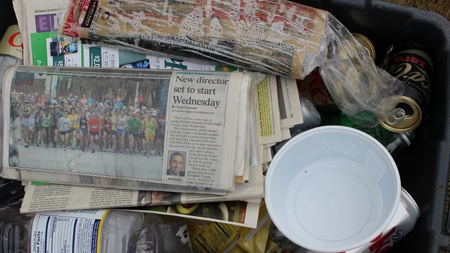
Operator: Is the width of the white plastic container at (332, 189) above 20cm?
Robot: No.
Operator: The plastic water bottle at (77, 245) — depth? A rough figure will do.
Robot: The plastic water bottle at (77, 245) sits about 63cm away.
Operator: Estimate the distance from the camera to the white plastic container at (332, 189). A rough figure will do.
Robot: About 65cm.
Operator: I want to know how far the plastic water bottle at (77, 245) is from the white plastic container at (332, 189). A rough figure will do.
Robot: I'd say 26cm.
